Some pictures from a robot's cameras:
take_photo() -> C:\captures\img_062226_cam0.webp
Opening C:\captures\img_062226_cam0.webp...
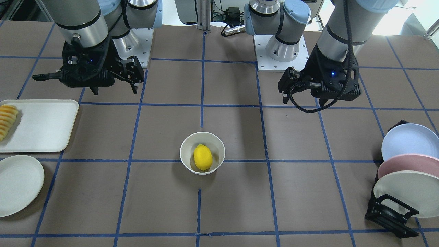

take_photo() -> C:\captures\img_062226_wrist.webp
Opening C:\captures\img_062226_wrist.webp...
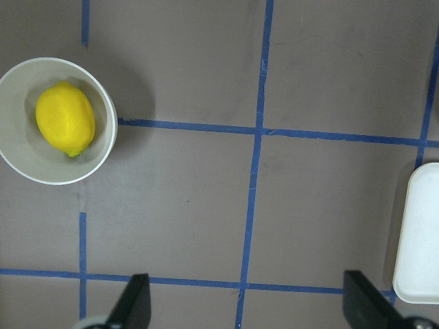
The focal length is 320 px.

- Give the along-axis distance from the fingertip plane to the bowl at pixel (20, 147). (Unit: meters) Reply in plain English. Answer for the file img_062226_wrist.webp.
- 0.255 meters from the fingertips.
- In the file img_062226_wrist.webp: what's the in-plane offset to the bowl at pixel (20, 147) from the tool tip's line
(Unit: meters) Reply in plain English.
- 0.270 meters left and 0.051 meters up, roughly.
